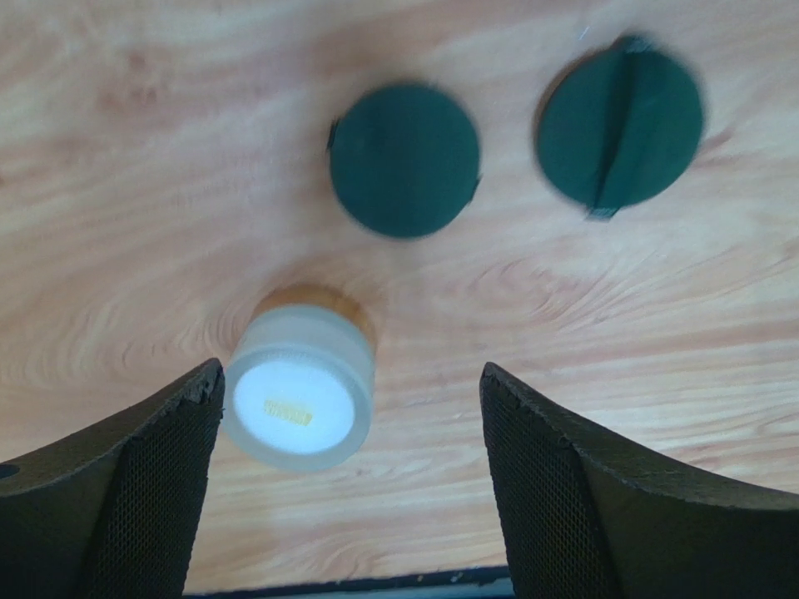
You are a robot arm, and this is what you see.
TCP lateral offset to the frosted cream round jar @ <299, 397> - 1.8 cm to the left.
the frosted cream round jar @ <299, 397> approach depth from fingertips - 1.5 cm.
